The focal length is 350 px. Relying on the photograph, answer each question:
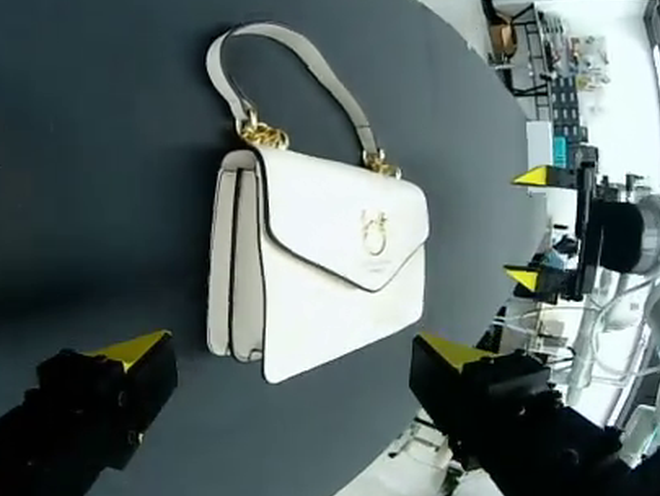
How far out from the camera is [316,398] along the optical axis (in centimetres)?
32.7

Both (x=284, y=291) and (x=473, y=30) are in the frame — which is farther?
(x=473, y=30)

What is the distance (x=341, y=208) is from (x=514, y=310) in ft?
16.390

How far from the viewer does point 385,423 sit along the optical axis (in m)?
0.461

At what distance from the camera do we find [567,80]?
348.0 centimetres

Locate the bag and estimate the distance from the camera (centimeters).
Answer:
(318, 255), 21.4 centimeters

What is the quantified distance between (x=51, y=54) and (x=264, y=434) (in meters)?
0.330

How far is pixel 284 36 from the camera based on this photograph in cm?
23.2

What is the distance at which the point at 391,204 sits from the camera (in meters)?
0.281

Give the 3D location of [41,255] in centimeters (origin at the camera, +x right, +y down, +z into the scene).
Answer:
(-14.9, 0.7, 13.4)

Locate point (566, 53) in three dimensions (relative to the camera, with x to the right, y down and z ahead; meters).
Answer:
(3.377, -2.534, 3.358)

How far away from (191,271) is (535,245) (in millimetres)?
1868

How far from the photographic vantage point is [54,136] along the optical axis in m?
0.129

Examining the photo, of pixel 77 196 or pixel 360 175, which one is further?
pixel 360 175

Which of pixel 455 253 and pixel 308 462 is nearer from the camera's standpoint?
pixel 308 462

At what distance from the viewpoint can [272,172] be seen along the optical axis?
188mm

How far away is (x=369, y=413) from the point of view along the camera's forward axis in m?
0.415

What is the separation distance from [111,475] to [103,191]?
199mm
